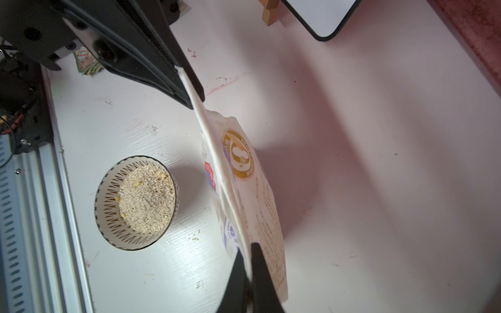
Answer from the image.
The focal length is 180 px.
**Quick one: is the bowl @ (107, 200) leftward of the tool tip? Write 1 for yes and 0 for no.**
1

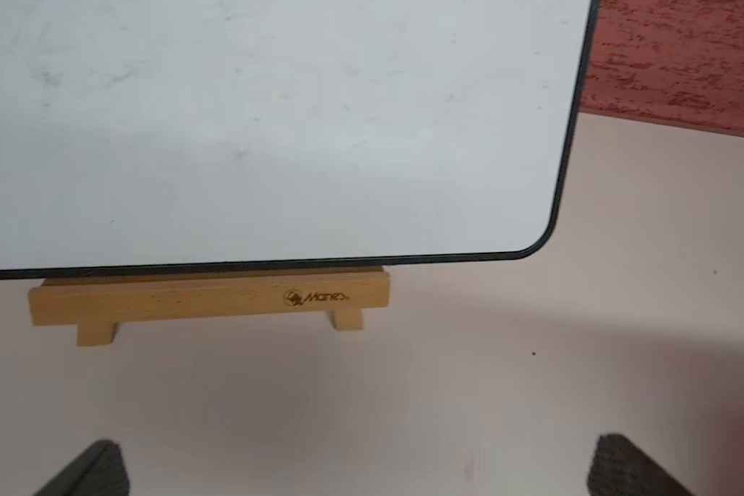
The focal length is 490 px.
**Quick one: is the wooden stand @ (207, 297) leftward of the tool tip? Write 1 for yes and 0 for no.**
1

